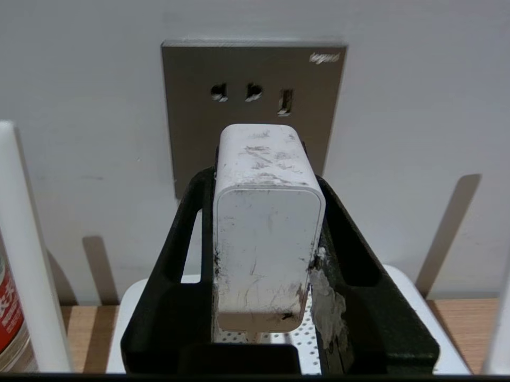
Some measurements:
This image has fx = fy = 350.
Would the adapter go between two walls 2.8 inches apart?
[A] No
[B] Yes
[B]
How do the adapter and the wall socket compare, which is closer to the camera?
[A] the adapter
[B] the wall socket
[A]
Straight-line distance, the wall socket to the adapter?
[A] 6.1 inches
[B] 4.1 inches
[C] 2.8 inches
[B]
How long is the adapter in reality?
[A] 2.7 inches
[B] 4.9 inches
[A]
